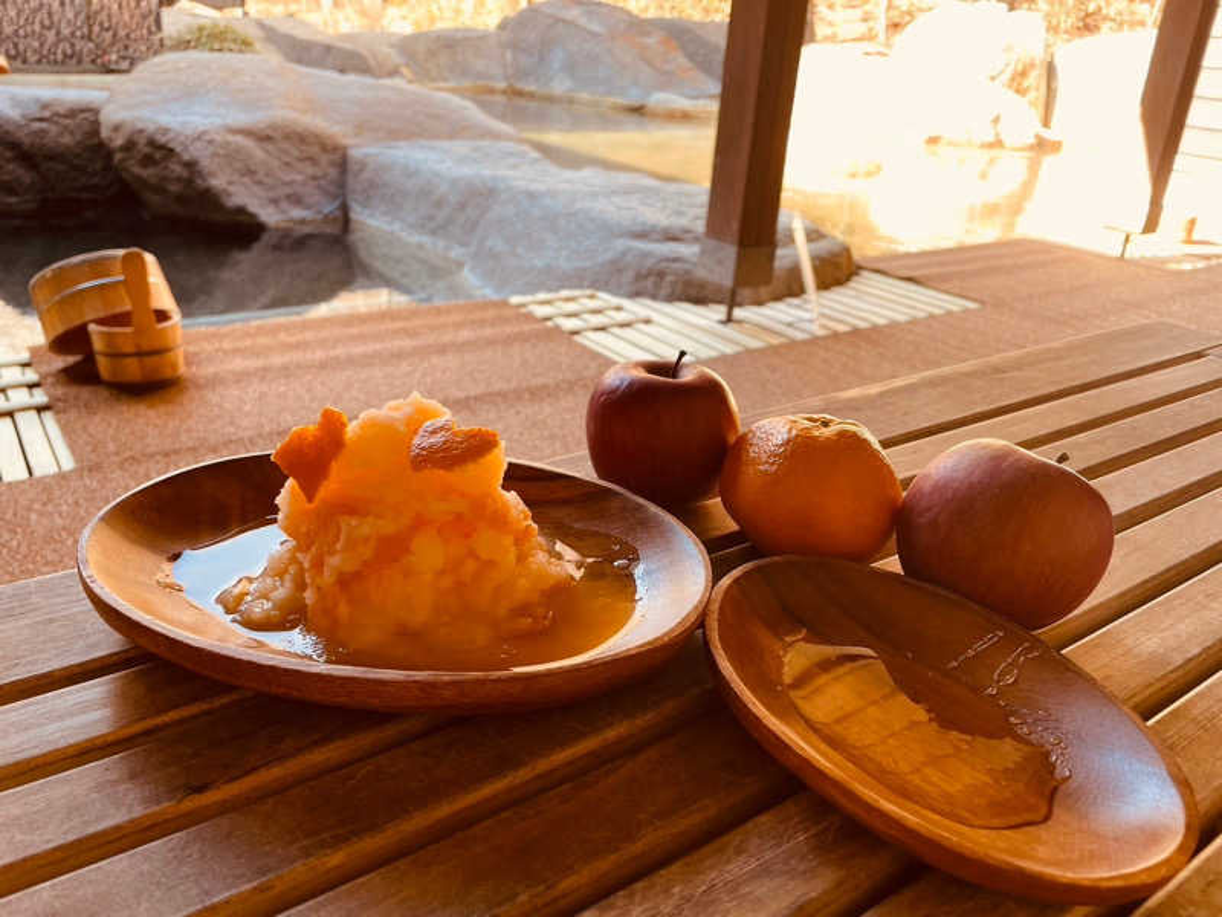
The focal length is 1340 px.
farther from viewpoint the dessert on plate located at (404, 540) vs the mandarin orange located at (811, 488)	the mandarin orange
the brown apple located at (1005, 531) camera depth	52.2 cm
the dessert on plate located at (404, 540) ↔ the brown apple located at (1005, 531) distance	23.3 cm
